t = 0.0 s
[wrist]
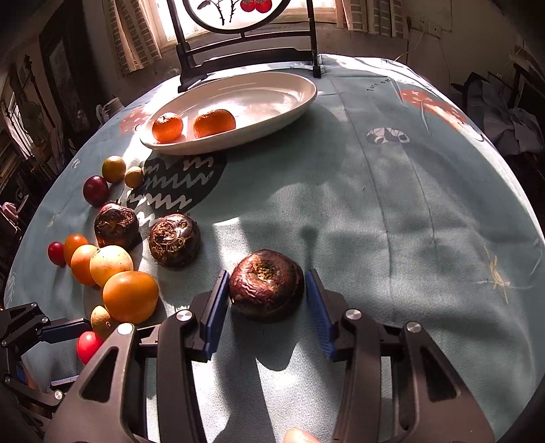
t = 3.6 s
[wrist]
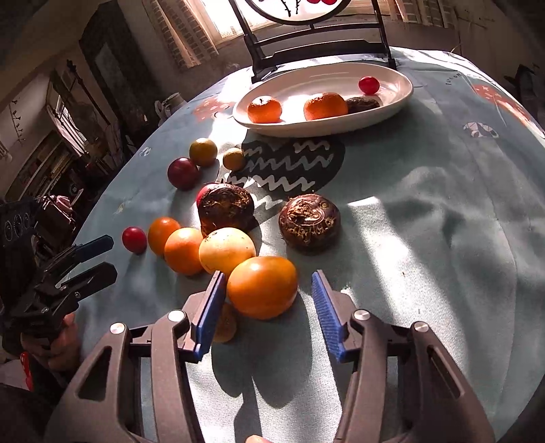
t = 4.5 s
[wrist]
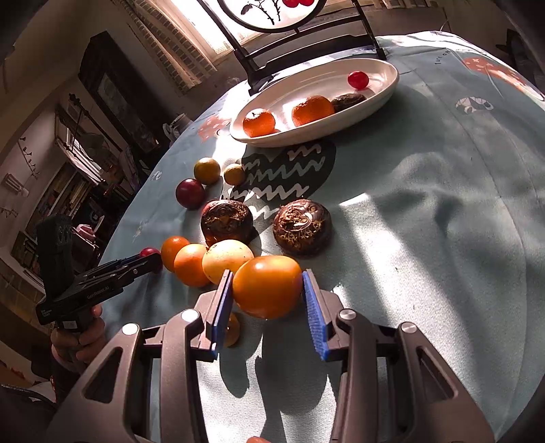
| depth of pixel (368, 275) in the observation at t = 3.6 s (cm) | 11.5 |
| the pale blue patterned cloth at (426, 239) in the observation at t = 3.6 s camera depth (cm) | 10.9 |
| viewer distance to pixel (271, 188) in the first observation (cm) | 17.3 |
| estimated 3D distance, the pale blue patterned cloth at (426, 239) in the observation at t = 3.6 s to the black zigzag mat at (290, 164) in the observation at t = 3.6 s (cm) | 14.4 |
